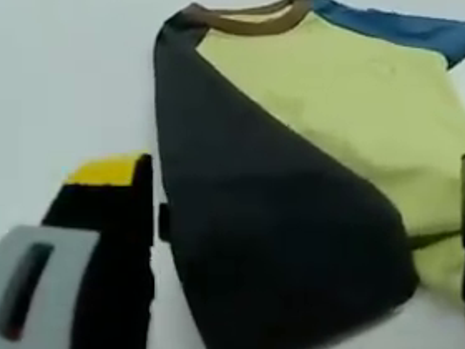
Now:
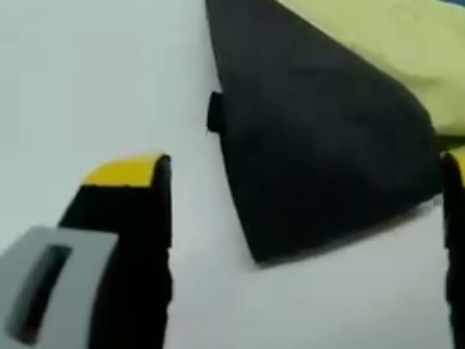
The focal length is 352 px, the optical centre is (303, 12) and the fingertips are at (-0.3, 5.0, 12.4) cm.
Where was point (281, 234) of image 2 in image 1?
[244, 342]
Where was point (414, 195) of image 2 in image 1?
[382, 302]
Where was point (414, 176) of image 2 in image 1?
[385, 275]
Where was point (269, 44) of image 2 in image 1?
[217, 139]
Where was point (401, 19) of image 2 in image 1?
[375, 73]
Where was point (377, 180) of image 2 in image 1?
[344, 272]
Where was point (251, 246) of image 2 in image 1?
out of view
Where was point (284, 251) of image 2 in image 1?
out of view
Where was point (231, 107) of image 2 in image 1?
[177, 218]
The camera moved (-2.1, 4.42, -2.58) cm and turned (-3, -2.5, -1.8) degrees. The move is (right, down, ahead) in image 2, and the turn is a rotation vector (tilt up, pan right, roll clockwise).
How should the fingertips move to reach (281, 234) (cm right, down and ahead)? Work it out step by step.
In image 1: (244, 342)
Lens distortion: too large to triangulate
Estimated depth ≈ 14.6 cm
Right of the camera ≈ -1.1 cm
Down from the camera ≈ 10.8 cm
Offset = (right, down, depth) - fingertips = (-1.1, 10.8, 14.6) - (-0.3, 5.0, 12.4) = (-0.8, 5.8, 2.2) cm
Would closing now pinch that exact spot? no
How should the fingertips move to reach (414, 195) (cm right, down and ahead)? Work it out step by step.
In image 1: (382, 302)
Lens distortion: too large to triangulate
Estimated depth ≈ 16.7 cm
Right of the camera ≈ 6.1 cm
Down from the camera ≈ 10.0 cm
Offset = (right, down, depth) - fingertips = (6.1, 10.0, 16.7) - (-0.3, 5.0, 12.4) = (6.4, 5.0, 4.3) cm
Would closing now pinch that exact spot? no
